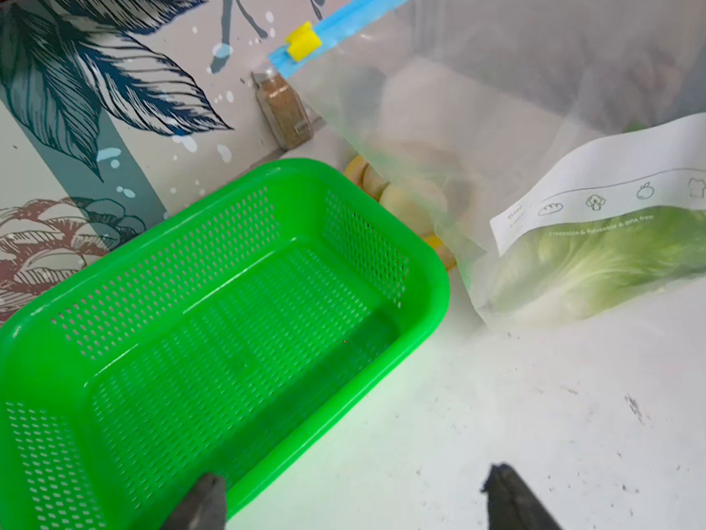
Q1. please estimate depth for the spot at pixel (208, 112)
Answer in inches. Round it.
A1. 24

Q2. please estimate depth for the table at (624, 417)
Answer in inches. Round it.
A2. 16

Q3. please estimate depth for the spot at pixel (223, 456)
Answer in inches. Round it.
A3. 16

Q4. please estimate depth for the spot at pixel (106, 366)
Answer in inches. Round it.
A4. 18

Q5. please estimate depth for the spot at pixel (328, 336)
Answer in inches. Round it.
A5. 19

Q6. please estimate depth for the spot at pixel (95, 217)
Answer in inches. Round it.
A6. 21

